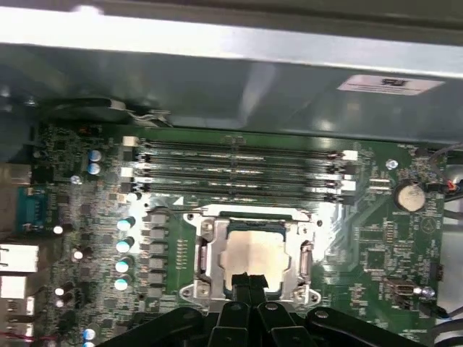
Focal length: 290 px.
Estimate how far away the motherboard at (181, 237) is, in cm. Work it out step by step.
Real size ≈ 30.8 cm
Edge pixels: (15, 232), (440, 246)
Apparent size = √((440 − 15)² + (246 − 232)²) = 425 px
Depth = focal length × real size ÷ apparent size = 290 × 30.8 ÷ 425 = 21.0 cm
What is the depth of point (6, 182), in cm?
17.9
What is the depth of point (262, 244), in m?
0.203
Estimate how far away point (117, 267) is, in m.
0.198
